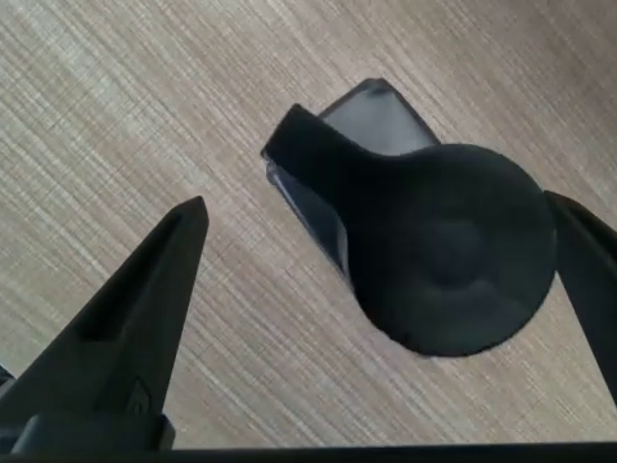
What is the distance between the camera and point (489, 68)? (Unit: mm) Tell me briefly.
188 mm from the camera.
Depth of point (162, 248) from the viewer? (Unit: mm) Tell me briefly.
Looks like 98 mm.
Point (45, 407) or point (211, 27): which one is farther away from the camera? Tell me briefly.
Point (211, 27) is farther.
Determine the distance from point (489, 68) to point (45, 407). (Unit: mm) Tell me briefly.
I'd say 202 mm.
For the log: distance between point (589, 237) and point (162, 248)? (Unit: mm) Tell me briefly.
They're about 99 mm apart.
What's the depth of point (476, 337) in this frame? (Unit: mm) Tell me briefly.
About 61 mm from the camera.
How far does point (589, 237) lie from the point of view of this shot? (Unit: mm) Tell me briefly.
It's 93 mm away.
